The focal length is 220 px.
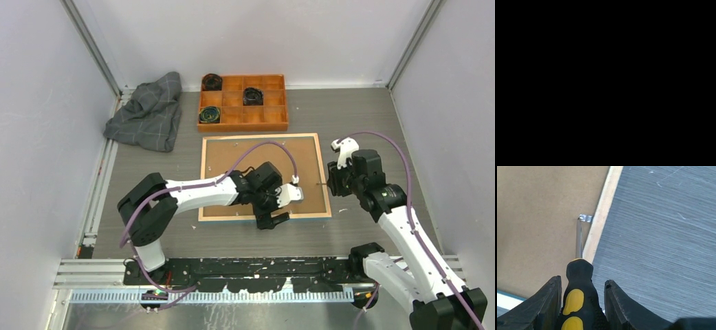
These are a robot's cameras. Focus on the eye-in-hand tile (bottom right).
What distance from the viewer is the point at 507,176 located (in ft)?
0.825

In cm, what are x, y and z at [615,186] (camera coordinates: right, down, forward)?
(1.0, -7.1, 25.9)

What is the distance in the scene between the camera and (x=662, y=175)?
0.279 meters

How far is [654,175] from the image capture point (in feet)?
0.911

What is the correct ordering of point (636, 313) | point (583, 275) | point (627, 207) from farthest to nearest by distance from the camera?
point (627, 207) > point (583, 275) > point (636, 313)

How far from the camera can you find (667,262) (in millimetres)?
281

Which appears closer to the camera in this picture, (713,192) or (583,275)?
(583,275)

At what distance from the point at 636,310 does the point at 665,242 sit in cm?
20.2

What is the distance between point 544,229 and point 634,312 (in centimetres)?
19.5

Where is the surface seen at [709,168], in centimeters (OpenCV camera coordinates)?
(12.6, -9.7, 28.5)

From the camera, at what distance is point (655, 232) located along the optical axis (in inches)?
10.99

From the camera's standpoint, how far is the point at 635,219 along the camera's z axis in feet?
0.906

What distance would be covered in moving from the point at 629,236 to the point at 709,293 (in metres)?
0.125

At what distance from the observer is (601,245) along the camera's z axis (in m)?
0.273

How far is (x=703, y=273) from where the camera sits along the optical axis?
28.6cm

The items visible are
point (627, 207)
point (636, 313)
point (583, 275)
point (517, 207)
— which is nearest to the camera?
point (636, 313)

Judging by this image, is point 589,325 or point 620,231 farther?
point 620,231

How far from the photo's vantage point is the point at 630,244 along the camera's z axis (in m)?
0.276

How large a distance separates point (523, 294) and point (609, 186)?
0.163 m

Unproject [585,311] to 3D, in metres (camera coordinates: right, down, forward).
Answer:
(-0.011, 0.032, 0.108)

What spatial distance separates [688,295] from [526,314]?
24.5 cm

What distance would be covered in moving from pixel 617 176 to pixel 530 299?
0.197 m

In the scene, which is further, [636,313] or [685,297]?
[685,297]
